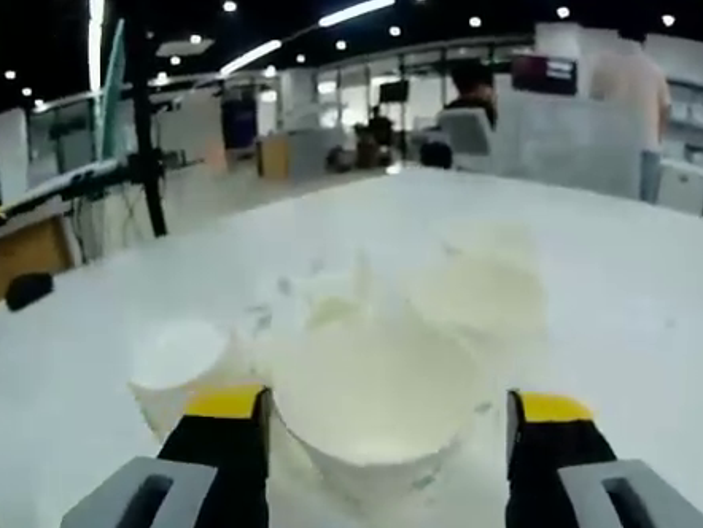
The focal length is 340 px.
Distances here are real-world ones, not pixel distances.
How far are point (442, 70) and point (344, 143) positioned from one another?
7.290 ft

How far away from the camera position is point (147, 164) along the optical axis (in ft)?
1.89

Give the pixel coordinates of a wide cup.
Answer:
(371, 406)

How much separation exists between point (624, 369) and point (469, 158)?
6.548 ft

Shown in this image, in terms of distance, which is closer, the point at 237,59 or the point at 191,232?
the point at 191,232

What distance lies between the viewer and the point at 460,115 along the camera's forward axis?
68.62 inches

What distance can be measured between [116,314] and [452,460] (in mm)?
353

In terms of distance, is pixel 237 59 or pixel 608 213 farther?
pixel 237 59

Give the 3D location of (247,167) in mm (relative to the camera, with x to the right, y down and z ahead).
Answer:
(-1989, -1777, 5954)

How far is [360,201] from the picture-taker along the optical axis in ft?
2.18

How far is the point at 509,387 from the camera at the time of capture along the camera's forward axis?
0.19 m

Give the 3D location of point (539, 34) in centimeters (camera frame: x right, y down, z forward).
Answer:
(265.5, -331.5, 344.4)

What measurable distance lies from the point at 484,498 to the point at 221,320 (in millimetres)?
257

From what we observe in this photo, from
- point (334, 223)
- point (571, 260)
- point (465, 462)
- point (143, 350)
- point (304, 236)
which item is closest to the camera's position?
point (143, 350)

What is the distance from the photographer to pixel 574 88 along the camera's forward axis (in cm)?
203.9

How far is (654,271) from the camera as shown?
29.4 centimetres

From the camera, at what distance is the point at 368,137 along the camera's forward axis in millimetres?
5655

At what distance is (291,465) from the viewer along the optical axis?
0.518 ft
